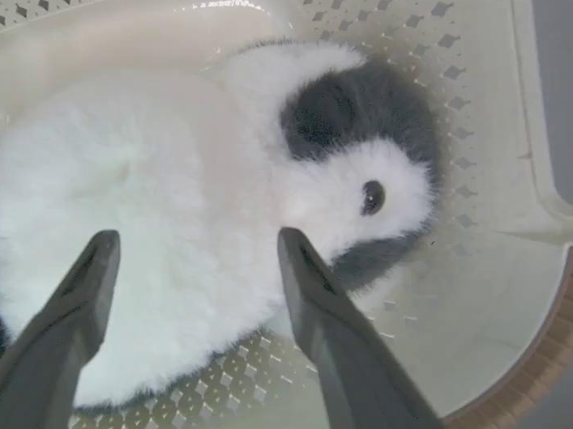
- Give me the depth of point x=337, y=297.
[A] 0.169 m [B] 0.082 m
- [B] 0.082 m
- Give me the depth of point x=374, y=110.
[A] 0.083 m [B] 0.021 m [C] 0.166 m [D] 0.042 m
- [C] 0.166 m
- Give me the depth of point x=263, y=126.
[A] 1.364 m [B] 0.664 m [C] 0.323 m [D] 0.157 m
- [D] 0.157 m
- Give me the depth of point x=400, y=1.
[A] 0.294 m [B] 0.193 m
- [B] 0.193 m
- Give me the depth of point x=203, y=193.
[A] 0.090 m [B] 0.142 m
- [B] 0.142 m
- Give me the depth of point x=508, y=276.
[A] 0.107 m [B] 0.174 m [C] 0.284 m
- [B] 0.174 m
- how far point x=374, y=110 from point x=263, y=126
[A] 0.044 m [B] 0.064 m [C] 0.030 m
- [A] 0.044 m
- Give the depth of point x=32, y=203 relative to the camera.
[A] 0.083 m [B] 0.133 m [C] 0.052 m
- [B] 0.133 m
